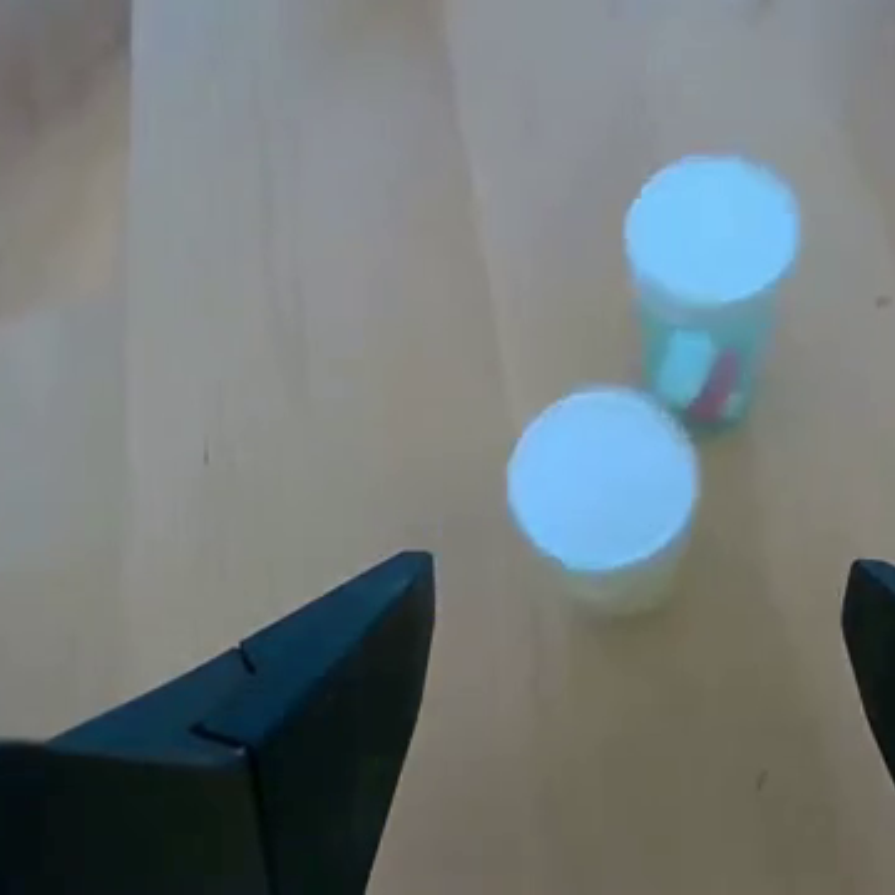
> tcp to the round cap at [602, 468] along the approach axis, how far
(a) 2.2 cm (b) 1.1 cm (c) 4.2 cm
b
